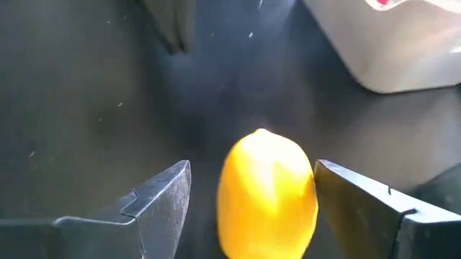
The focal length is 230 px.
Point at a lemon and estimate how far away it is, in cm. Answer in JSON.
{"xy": [268, 205], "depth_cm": 9.7}
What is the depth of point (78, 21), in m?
0.209
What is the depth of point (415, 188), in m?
0.164
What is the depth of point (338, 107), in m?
0.195
